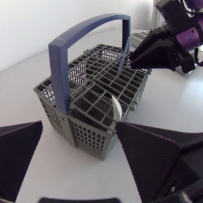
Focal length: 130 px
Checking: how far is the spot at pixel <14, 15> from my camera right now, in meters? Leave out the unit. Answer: 0.34
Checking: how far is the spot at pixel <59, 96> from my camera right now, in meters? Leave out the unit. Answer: 0.14
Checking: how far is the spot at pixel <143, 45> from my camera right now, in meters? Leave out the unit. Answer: 0.23
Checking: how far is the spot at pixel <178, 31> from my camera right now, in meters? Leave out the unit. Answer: 0.16
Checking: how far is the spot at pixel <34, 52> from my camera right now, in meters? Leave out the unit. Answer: 0.52
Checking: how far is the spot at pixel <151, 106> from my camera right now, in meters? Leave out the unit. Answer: 0.33
